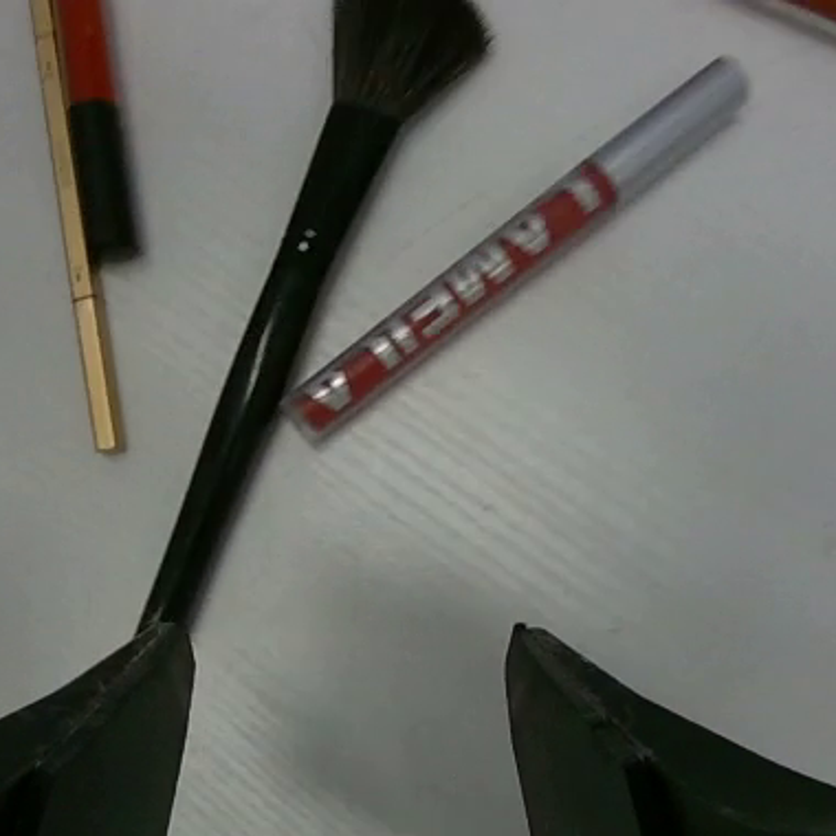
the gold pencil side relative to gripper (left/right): left
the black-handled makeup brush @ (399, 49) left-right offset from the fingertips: 1.2 cm to the right
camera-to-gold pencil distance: 21.9 cm
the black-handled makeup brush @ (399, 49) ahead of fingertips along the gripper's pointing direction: 14.4 cm
